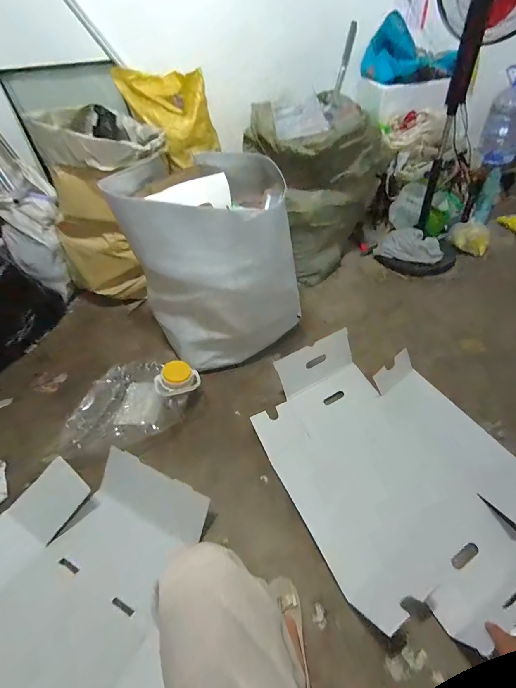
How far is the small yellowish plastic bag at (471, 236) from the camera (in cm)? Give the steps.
Edge pixels: (449, 238), (490, 238)
True size ≈ 21.1 cm
Apparent size = 490 − 449 = 41 px
Focal length ≈ 310 px
Depth = focal length × true size / apparent size = 310 × 21.1 / 41 = 159.5 cm
